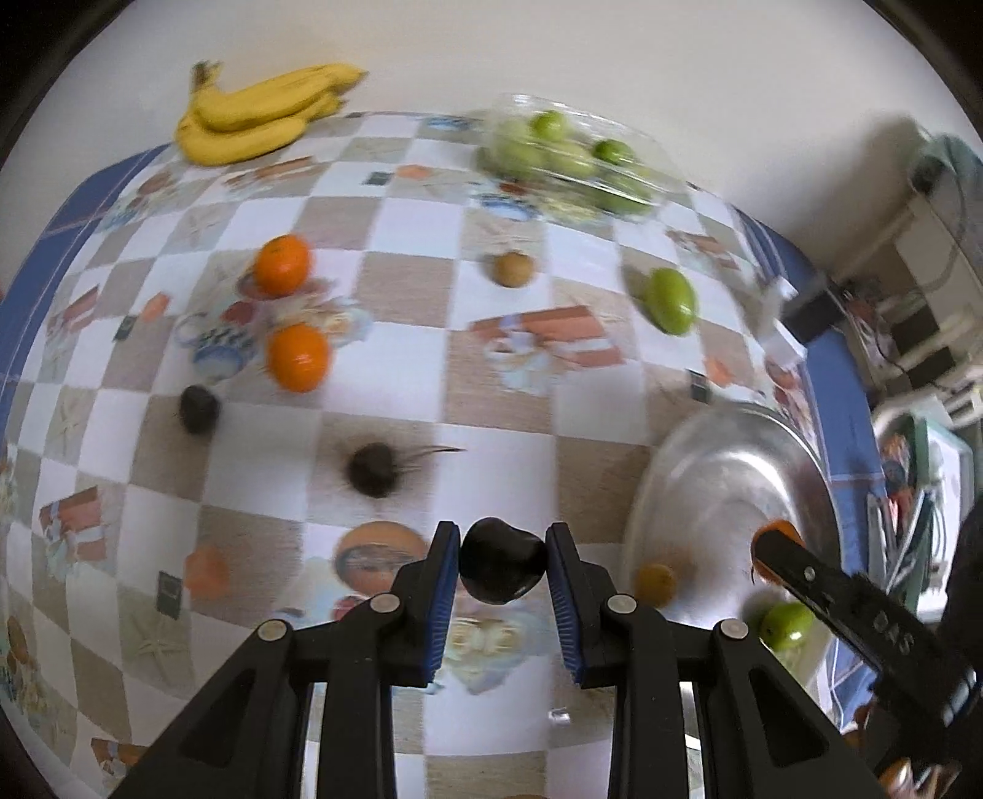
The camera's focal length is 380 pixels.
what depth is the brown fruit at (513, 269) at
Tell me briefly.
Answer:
22.9 cm from the camera.
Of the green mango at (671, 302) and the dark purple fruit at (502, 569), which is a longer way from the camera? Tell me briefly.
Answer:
The green mango is farther.
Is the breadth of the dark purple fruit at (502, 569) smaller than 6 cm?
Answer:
Yep.
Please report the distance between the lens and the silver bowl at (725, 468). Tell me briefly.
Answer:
Roughly 23.6 cm.
